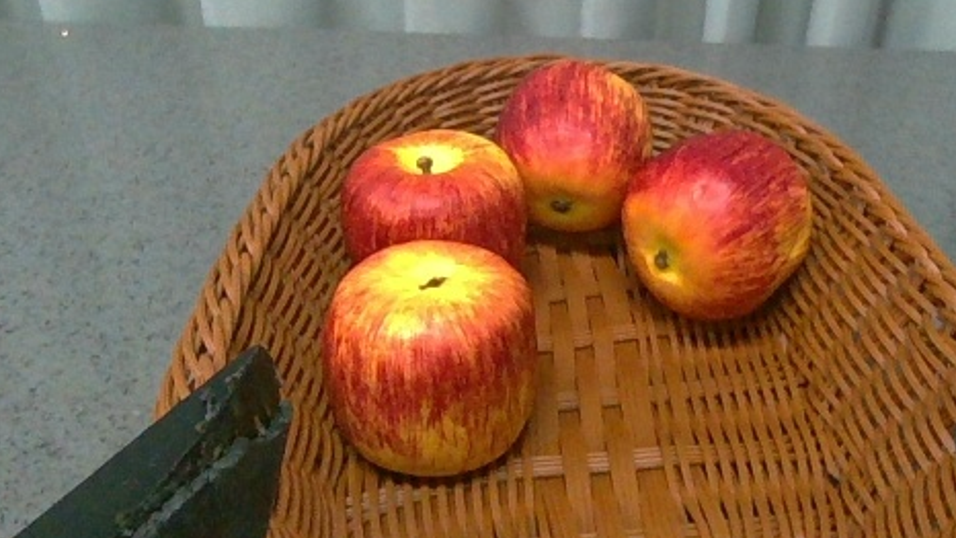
Along the line the hand is pointing, how far ahead of the fingertips does the shallow woven wicker basket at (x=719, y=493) lie?
=> That'd be 9.6cm.
How big is the sideways gap from the hand to the shallow woven wicker basket, and which way?
=> Maybe 5.0cm to the right.
how far is the red apple at (x=571, y=128) away from the gripper tips
=> About 24.5cm.
Up or down in the image to point at the shallow woven wicker basket?
=> Move the hand down.
